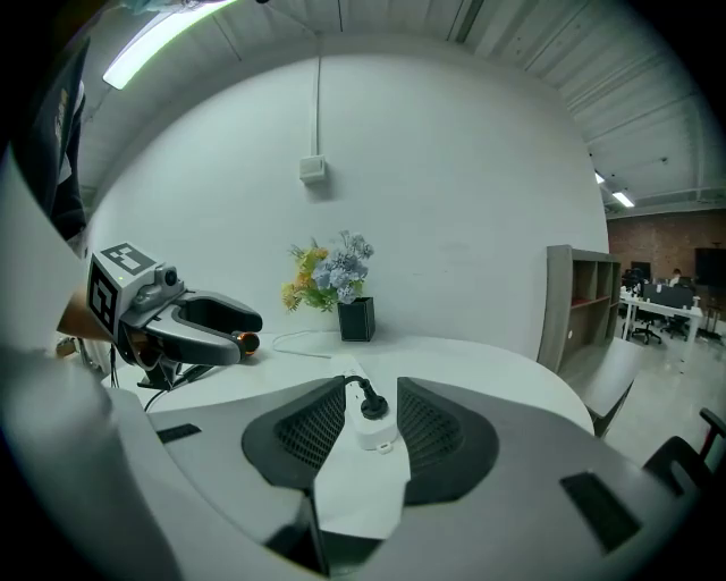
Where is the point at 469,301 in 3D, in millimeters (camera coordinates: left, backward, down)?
(-425, -630, 44)

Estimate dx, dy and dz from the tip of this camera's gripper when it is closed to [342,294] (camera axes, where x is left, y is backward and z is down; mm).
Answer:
(41, -268, -44)

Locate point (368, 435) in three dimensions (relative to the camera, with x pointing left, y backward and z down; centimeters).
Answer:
(-0.5, -17.5, 17.9)

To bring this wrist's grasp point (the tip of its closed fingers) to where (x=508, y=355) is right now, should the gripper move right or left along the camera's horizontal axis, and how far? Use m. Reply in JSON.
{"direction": "right", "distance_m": 0.363}

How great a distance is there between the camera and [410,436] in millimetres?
85

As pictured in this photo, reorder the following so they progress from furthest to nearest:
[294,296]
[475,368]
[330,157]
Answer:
[330,157] → [294,296] → [475,368]

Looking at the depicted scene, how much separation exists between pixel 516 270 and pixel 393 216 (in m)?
0.61

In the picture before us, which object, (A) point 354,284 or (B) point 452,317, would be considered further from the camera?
(B) point 452,317

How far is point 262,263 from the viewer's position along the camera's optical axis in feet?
2.04

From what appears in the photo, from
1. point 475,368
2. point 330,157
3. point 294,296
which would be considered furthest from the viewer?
point 330,157

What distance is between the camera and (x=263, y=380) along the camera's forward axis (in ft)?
1.08

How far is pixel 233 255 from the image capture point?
2.042 feet

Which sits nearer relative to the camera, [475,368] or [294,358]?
[475,368]

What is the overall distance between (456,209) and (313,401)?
75.0cm

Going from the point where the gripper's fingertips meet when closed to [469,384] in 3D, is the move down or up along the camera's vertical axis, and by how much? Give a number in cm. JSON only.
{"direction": "down", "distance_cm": 12.5}

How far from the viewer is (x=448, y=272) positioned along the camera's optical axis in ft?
2.03

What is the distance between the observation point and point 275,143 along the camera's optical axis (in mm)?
555

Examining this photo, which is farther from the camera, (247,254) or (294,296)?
(247,254)

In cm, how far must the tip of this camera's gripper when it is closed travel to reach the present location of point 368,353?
35.1

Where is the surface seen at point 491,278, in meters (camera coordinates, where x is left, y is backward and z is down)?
(-0.536, -0.622, -0.049)

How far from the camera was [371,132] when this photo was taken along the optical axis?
55.5 cm

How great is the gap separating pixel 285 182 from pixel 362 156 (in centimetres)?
32.0

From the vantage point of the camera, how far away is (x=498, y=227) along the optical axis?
60.0cm

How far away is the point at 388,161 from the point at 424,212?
24.8 cm

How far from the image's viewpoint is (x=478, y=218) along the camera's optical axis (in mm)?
596

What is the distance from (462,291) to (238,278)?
92.1 cm

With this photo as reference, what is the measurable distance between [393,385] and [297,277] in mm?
348
